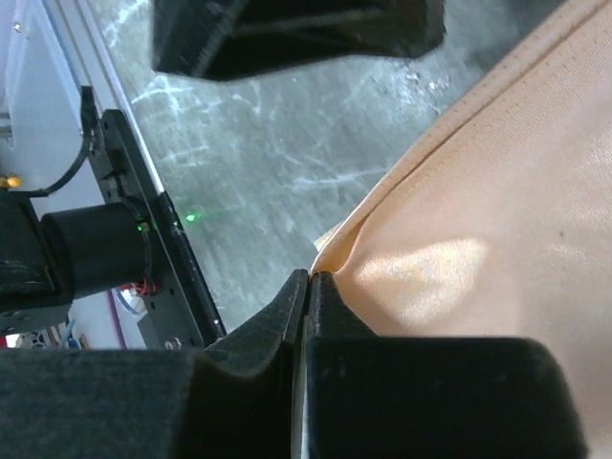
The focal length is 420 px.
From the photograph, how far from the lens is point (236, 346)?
0.081 metres

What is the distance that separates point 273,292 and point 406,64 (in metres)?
0.147

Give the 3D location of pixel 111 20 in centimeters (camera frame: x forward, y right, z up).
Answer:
(31.7, -14.6, 15.7)

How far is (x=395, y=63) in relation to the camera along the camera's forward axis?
16.3 cm

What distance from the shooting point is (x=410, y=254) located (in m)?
0.165

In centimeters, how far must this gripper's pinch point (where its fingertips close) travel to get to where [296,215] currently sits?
7.6

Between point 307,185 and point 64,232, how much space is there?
0.175 m

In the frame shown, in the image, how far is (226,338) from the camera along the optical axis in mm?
89

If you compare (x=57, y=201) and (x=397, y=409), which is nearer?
(x=397, y=409)

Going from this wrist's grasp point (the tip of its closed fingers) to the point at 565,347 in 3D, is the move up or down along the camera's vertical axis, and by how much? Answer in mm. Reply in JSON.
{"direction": "down", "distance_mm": 23}

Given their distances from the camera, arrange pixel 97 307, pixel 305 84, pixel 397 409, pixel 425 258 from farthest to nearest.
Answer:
pixel 97 307 → pixel 305 84 → pixel 425 258 → pixel 397 409

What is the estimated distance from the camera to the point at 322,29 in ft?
0.364

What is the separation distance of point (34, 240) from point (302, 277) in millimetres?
206

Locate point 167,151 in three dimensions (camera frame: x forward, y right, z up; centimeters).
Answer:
(29.9, -9.7, 5.5)

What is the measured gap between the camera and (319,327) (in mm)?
90

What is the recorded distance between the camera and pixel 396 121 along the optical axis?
0.553ft

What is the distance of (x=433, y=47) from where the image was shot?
0.126 m

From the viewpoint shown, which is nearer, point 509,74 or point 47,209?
point 509,74

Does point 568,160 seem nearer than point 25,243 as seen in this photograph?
Yes

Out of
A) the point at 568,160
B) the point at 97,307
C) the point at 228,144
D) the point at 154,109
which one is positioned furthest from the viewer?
the point at 97,307

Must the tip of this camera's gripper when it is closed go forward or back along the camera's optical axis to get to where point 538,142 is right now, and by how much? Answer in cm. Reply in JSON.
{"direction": "back", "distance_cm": 2.0}

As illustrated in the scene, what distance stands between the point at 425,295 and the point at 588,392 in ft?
0.208

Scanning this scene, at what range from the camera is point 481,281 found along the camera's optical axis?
0.494ft

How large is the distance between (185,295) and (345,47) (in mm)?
229

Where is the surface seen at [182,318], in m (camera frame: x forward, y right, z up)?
(0.311, -0.091, -0.066)

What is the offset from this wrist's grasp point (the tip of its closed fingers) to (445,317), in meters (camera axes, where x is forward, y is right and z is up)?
(0.013, 0.052, -0.017)

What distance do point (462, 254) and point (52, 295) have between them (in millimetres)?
244
